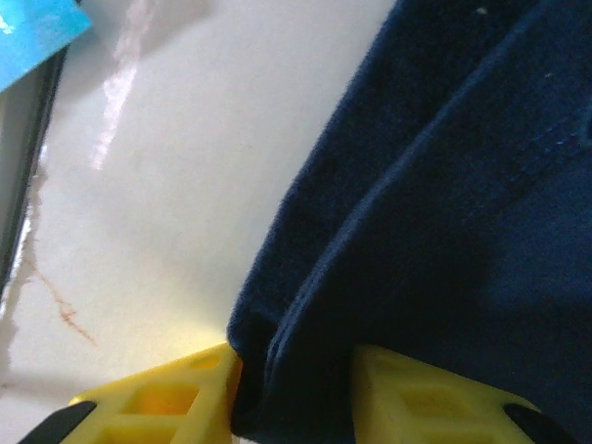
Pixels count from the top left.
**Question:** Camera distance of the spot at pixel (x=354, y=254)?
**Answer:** about 2.9 in

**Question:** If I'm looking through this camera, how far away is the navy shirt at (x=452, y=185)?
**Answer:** about 2.7 in

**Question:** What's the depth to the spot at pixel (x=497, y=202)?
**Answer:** about 2.8 in

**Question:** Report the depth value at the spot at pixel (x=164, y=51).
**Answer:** about 2.5 in

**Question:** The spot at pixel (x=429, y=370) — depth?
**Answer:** about 3.0 in

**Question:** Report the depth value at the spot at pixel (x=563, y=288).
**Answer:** about 3.1 in

